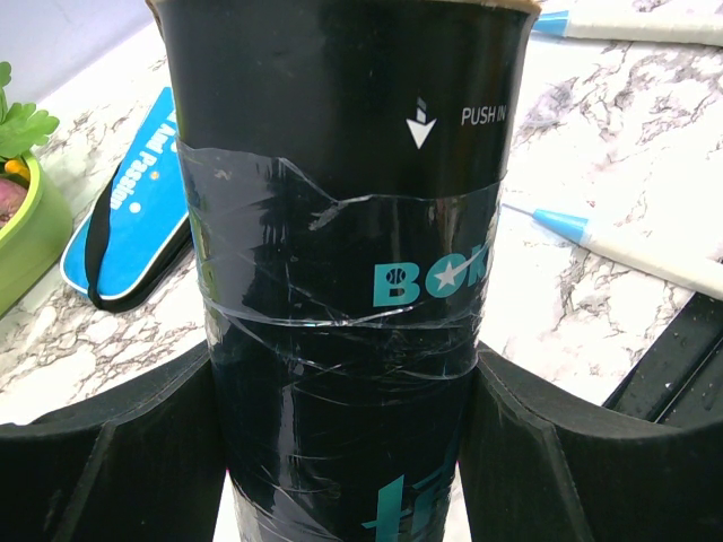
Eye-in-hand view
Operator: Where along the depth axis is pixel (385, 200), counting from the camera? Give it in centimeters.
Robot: 6.7
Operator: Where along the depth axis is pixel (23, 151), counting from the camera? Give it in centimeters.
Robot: 40.8
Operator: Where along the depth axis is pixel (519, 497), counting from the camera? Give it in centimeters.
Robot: 7.5
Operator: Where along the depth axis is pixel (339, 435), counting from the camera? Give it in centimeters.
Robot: 8.7
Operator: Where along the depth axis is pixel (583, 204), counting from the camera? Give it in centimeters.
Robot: 39.7
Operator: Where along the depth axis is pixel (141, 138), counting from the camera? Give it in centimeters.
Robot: 46.7
